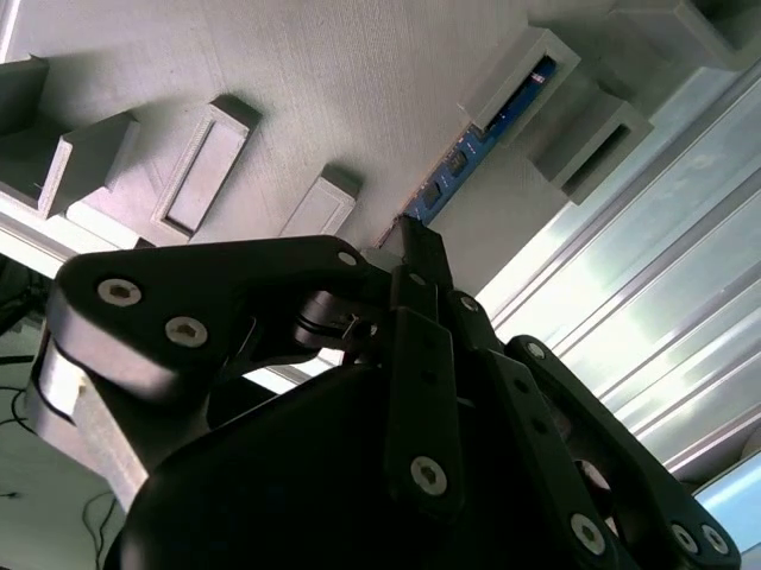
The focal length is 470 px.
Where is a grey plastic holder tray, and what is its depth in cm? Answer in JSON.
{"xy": [209, 157], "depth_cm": 17.9}
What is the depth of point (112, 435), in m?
0.070
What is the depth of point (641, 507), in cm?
8.9
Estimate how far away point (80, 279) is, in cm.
7.6
